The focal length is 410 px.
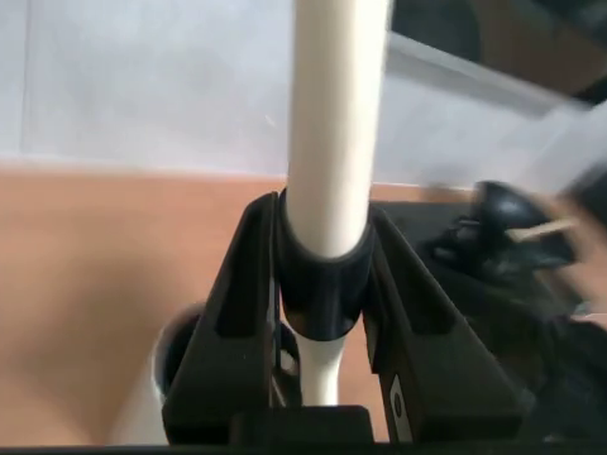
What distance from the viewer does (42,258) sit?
1.784 ft

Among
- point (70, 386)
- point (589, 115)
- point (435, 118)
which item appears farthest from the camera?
point (589, 115)

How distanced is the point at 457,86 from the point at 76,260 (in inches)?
30.59

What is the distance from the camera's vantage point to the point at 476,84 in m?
0.886

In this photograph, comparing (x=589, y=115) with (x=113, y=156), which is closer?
(x=113, y=156)

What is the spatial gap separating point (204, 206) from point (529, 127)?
0.893m

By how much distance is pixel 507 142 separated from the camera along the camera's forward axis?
1.155 meters

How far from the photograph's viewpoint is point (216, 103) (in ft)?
2.460

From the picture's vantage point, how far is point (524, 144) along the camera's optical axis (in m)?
1.200

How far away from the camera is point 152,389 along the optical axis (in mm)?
293

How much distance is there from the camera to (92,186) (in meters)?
0.684

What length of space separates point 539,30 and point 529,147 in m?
0.540

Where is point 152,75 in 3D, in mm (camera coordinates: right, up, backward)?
(-245, 246, -652)

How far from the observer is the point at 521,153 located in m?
1.239

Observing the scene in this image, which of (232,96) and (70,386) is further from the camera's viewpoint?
(232,96)

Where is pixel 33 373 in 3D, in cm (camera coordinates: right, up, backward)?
(-30.2, -16.3, -43.8)

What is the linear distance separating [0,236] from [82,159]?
0.719ft

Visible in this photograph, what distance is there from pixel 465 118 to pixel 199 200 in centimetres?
58.8

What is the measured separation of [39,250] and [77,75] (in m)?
0.266

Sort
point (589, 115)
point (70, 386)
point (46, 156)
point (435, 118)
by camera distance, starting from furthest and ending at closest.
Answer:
point (589, 115), point (435, 118), point (46, 156), point (70, 386)

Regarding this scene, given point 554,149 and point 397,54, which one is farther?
point 554,149

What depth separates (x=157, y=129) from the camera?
73.4 centimetres

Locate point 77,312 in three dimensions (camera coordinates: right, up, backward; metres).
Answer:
(-0.292, -0.110, -0.512)
